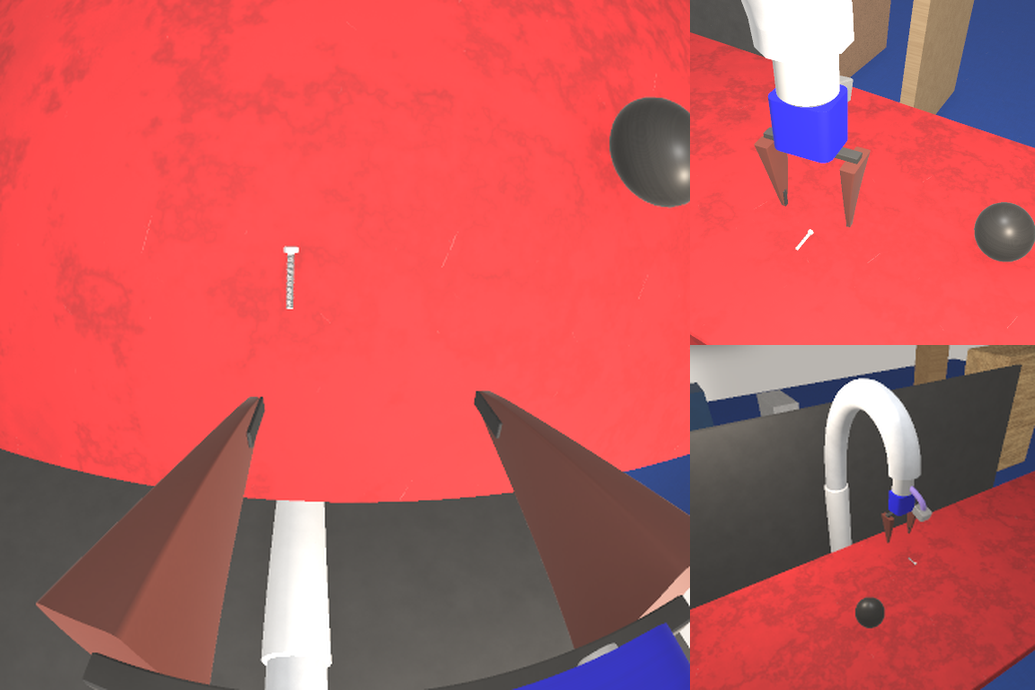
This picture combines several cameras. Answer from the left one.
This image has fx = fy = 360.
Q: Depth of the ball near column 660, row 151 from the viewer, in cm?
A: 11.3 cm
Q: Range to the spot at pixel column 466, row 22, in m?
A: 0.134 m
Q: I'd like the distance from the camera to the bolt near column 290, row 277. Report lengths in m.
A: 0.177 m
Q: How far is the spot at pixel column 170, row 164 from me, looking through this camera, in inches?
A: 6.1 in
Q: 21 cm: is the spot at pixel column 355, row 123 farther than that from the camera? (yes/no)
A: no
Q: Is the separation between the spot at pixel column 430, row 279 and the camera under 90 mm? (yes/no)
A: no
